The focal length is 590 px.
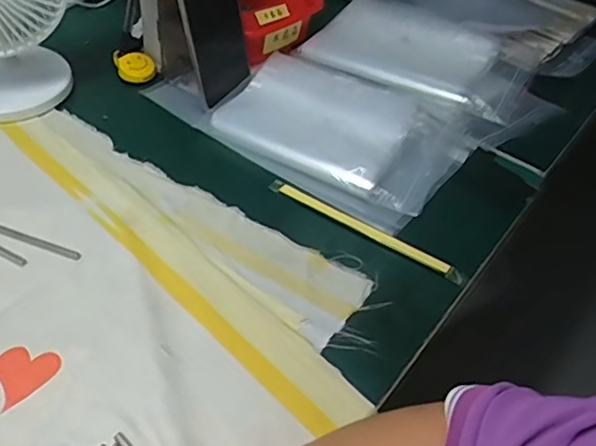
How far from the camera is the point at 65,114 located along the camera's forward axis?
616mm

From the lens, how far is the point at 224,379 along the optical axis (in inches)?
16.94

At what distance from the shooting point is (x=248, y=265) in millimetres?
509

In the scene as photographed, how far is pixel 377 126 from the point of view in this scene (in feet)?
2.017

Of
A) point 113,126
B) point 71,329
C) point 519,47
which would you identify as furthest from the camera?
point 519,47

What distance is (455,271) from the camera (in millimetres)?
517

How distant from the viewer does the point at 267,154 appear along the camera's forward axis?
0.604 meters

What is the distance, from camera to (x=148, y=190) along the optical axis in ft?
1.834

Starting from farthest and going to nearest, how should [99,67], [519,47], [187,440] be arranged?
1. [519,47]
2. [99,67]
3. [187,440]

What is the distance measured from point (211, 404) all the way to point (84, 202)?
0.235 m

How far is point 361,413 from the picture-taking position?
42.6 centimetres

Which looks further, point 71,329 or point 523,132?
point 523,132

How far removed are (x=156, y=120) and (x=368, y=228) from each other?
0.853ft

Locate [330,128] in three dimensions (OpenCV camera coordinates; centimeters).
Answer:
(3.4, -9.8, 60.9)

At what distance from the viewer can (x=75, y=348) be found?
0.438 m

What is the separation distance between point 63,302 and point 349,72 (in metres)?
0.426

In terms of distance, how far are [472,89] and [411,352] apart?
0.342 m

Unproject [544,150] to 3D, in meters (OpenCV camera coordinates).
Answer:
(0.316, -0.094, 0.749)

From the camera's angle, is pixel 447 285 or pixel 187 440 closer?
pixel 187 440

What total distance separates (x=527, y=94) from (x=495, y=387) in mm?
459

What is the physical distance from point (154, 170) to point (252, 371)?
236mm

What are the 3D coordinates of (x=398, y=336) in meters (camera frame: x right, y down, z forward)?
(0.082, 0.092, 0.480)
